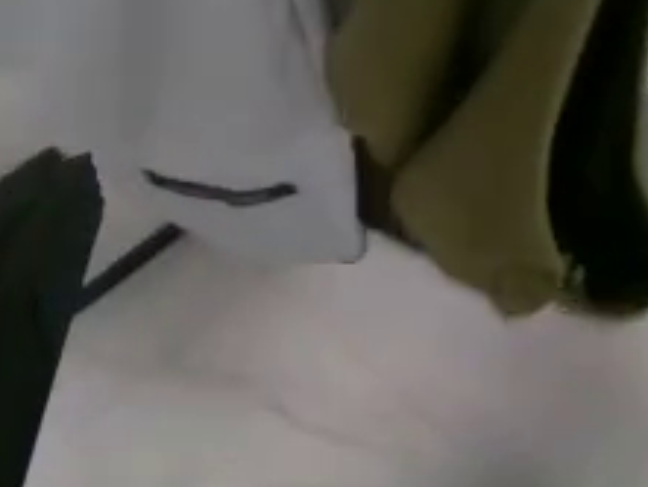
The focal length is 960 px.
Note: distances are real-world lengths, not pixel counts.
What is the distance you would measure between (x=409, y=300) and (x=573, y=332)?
167 mm

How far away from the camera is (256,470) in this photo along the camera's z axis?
85.1 cm

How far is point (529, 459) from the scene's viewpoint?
2.885ft

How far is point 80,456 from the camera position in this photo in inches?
33.17

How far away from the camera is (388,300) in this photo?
93.8cm

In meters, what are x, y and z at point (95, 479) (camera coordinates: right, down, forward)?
(-0.193, 0.201, 0.835)

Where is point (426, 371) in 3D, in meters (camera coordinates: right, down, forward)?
(0.099, 0.121, 0.908)

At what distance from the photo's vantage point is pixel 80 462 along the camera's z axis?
0.840m

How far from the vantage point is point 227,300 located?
0.923 metres

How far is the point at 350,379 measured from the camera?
89.7 centimetres

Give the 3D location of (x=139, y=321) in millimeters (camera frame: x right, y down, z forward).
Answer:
(-170, 72, 905)

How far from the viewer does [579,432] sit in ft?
2.940

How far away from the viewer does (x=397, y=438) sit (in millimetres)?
876
